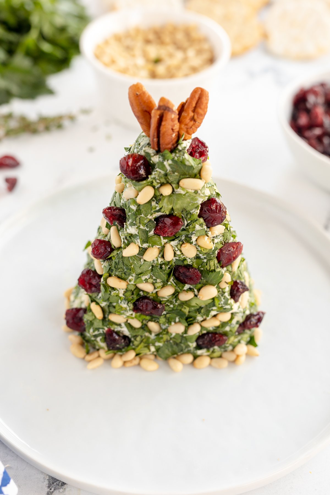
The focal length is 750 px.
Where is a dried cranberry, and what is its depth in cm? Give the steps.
Location: (148, 306)
Opposite edges: (133, 304), (164, 310)
Size in the image = √((164 - 133)² + (310 - 304)²) = 32 px
Physical size ≈ 1.6 cm
Distance from the camera = focal length · physical size / size in the image = 750 · 1.6 / 32 = 37.5 cm
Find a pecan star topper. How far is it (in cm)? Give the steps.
Location: (167, 116)
Opposite edges: (133, 112), (203, 118)
Size in the image = √((203 - 133)² + (118 - 112)²) = 70 px
Physical size ≈ 3.2 cm
Distance from the camera = focal length · physical size / size in the image = 750 · 3.2 / 70 = 34.3 cm
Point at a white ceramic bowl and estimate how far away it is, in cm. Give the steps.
Location: (154, 86)
Opposite edges: (92, 66), (230, 47)
Size in the image = √((230 - 92)² + (66 - 47)²) = 139 px
Physical size ≈ 10.3 cm
Distance from the camera = focal length · physical size / size in the image = 750 · 10.3 / 139 = 55.6 cm
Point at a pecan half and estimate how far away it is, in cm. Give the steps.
Location: (164, 126)
Opposite edges: (162, 152), (165, 98)
Size in the image = √((165 - 162)² + (152 - 98)²) = 54 px
Physical size ≈ 2.4 cm
Distance from the camera = focal length · physical size / size in the image = 750 · 2.4 / 54 = 33.3 cm
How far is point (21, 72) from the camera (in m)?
0.60
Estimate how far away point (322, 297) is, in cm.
43.3
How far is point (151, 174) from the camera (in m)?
0.35
